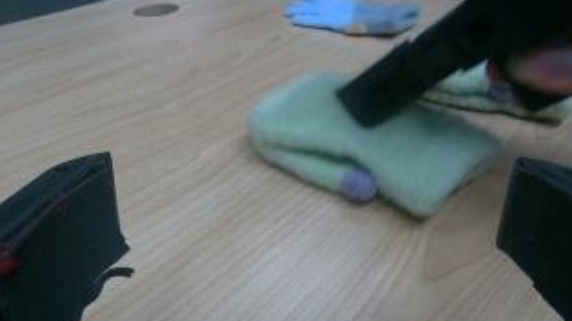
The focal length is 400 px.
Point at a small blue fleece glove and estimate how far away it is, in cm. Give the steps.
Pixel: (353, 15)
Edge pixels: (291, 7), (415, 23)
Apparent span = sqrt((415 - 291)^2 + (23 - 7)^2) = 125 px
Real span ≈ 12.5 cm
Distance from the camera = focal length * real span / apparent span = 400 * 12.5 / 125 = 40.0 cm
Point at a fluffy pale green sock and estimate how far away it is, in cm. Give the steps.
Pixel: (408, 161)
Edge pixels: (258, 103), (468, 180)
Apparent span = sqrt((468 - 258)^2 + (180 - 103)^2) = 224 px
Real span ≈ 10.9 cm
Distance from the camera = focal length * real span / apparent span = 400 * 10.9 / 224 = 19.5 cm
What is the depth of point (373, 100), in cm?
18.2
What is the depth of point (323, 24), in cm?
37.2
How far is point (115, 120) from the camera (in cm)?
25.5
